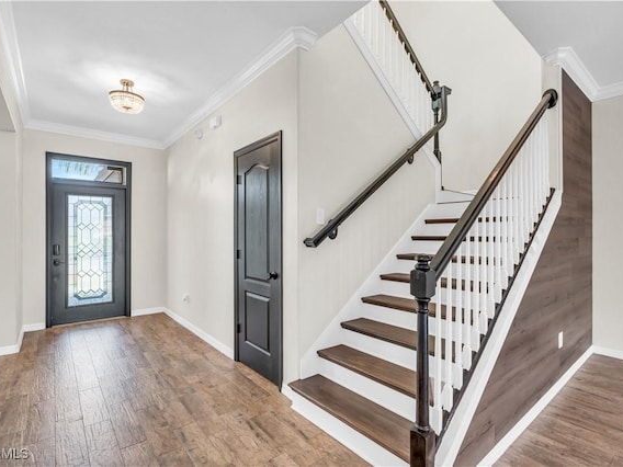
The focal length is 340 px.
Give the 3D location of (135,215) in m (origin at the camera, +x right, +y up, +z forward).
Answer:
(-2.68, 0.28, 5.08)

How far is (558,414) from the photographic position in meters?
2.37

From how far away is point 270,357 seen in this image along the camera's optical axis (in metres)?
2.82

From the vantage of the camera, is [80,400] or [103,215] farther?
[103,215]

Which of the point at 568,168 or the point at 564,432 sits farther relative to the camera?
the point at 568,168

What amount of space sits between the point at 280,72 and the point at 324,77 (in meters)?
0.36

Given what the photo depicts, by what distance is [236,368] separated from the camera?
3.10 meters

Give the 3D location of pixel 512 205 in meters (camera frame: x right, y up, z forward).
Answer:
(1.35, 0.19, 2.31)

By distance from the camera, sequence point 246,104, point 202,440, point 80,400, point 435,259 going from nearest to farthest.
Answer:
point 435,259 → point 202,440 → point 80,400 → point 246,104

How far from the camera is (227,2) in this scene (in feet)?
7.28

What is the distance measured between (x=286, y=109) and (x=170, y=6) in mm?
1010

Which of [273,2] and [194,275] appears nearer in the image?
[273,2]

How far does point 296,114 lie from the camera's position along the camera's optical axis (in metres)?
2.54

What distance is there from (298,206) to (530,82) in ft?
11.7

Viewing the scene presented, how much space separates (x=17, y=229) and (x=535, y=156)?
505 cm

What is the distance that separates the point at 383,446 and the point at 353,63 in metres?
2.84

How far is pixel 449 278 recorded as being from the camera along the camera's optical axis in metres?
1.69

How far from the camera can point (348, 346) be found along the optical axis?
8.75 feet

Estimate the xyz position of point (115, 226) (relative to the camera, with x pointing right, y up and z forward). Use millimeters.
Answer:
(-2898, 106, 4937)

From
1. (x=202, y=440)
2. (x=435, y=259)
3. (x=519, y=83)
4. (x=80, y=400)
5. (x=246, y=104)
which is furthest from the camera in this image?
(x=519, y=83)

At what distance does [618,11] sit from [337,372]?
3.16 m

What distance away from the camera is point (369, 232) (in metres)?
3.04

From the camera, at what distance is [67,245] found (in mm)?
4548
